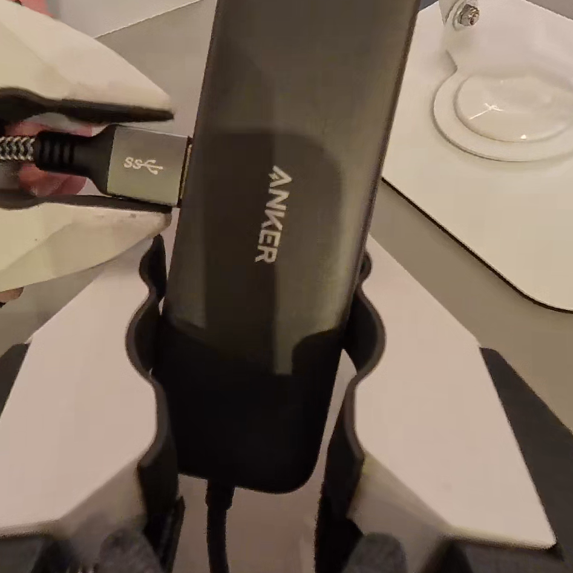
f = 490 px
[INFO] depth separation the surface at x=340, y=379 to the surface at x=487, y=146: 4.9cm
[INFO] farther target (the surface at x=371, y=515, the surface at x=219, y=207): the surface at x=219, y=207
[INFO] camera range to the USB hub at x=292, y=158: 9.8cm
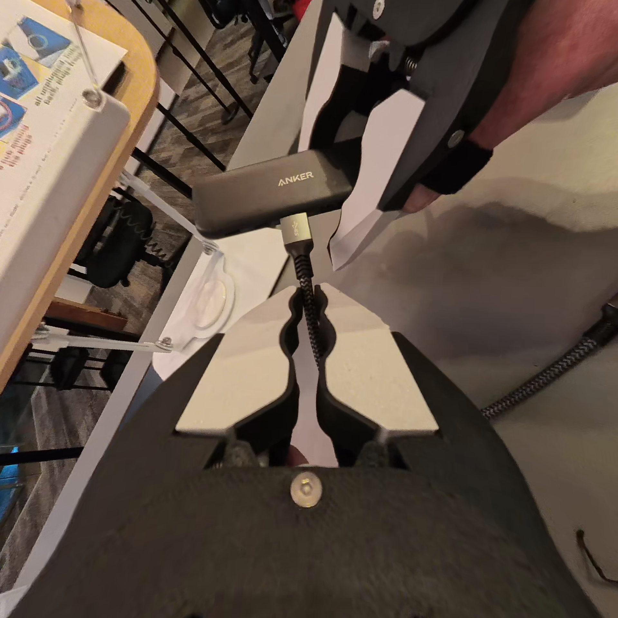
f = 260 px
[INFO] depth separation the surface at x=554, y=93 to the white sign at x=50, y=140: 8.2cm
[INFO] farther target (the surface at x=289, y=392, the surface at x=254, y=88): the surface at x=254, y=88
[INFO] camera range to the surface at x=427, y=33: 7.9cm
